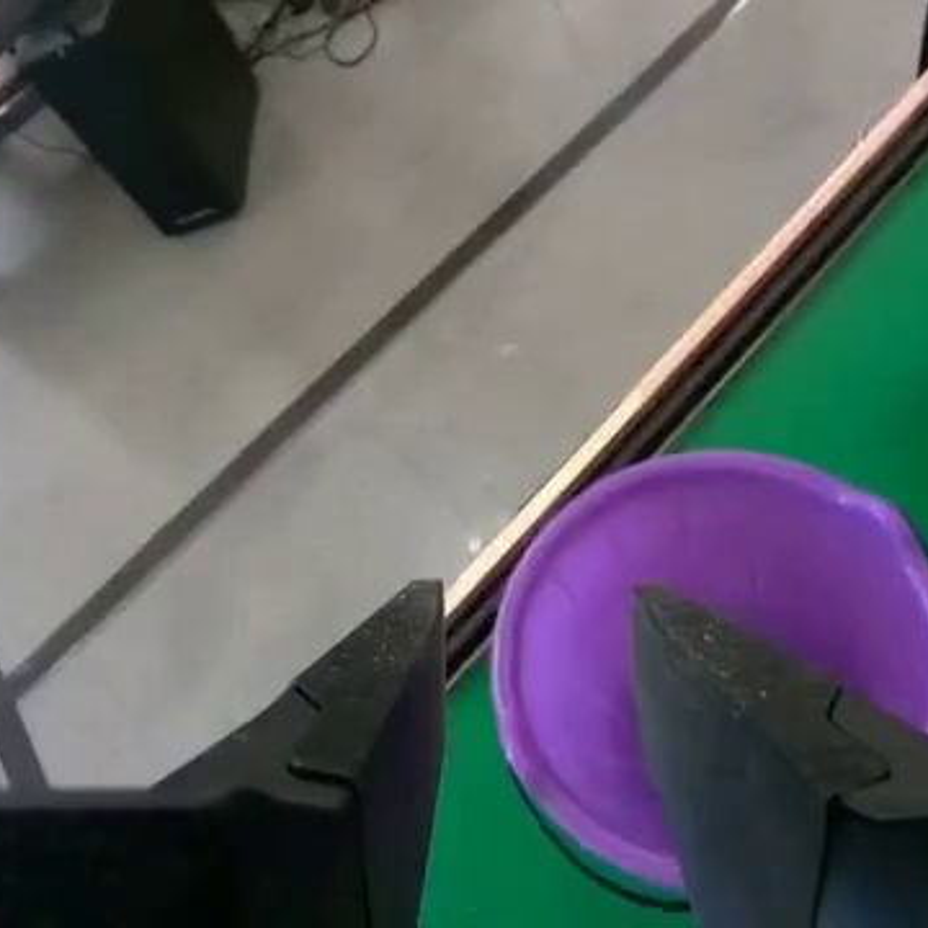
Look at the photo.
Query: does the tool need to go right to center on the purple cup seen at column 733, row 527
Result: yes
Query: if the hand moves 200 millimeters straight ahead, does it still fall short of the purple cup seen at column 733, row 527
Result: yes
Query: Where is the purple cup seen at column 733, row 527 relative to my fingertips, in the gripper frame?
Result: 109 millimeters to the right, 94 millimeters down, 244 millimeters forward
